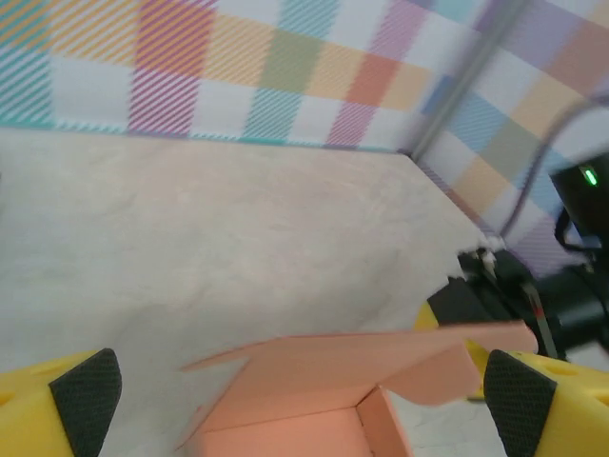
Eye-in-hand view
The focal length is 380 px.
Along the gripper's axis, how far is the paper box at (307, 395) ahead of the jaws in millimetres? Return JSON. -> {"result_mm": 114}
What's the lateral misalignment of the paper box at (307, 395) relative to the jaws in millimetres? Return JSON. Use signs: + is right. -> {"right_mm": 6}
